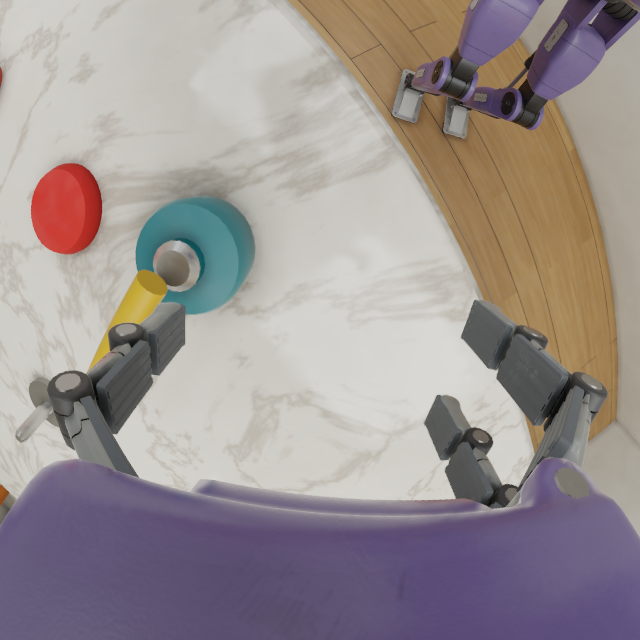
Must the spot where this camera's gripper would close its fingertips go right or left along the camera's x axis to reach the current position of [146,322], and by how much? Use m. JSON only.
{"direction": "left", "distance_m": 0.070}

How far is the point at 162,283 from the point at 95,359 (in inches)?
3.30

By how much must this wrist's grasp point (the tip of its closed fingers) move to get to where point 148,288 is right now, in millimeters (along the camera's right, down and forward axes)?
(-107, -32, 32)

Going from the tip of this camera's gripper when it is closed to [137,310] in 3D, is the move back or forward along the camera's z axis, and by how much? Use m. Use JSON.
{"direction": "forward", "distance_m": 0.036}

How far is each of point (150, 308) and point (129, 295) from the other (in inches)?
0.65

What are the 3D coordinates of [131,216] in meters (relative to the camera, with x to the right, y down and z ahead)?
(-0.185, -0.101, 0.266)

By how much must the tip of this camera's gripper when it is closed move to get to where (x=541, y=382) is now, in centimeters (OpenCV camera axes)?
(7.0, 0.7, -6.1)

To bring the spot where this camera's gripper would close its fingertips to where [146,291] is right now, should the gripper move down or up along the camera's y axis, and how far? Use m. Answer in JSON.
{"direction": "up", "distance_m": 0.030}

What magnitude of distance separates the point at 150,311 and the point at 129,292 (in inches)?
0.74

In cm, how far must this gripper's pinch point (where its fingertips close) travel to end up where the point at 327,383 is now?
20.5

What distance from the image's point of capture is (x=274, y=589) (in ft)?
0.066

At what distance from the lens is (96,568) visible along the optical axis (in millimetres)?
17

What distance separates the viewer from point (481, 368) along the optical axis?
0.340m

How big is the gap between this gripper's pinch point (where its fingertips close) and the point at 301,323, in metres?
0.169

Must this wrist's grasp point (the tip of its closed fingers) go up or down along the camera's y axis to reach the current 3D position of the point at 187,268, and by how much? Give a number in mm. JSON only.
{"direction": "up", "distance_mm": 50}

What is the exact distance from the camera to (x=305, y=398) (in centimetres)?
35.1

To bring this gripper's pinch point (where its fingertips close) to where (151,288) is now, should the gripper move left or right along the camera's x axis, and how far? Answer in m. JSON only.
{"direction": "left", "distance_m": 0.106}

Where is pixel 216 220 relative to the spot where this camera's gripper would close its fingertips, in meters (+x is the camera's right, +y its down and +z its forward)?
(-0.078, -0.087, 0.078)

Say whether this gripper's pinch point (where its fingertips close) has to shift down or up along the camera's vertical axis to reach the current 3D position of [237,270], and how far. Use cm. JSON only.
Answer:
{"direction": "up", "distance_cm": 5.1}

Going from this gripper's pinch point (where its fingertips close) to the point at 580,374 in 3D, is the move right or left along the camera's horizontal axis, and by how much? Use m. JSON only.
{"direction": "right", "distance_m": 0.082}
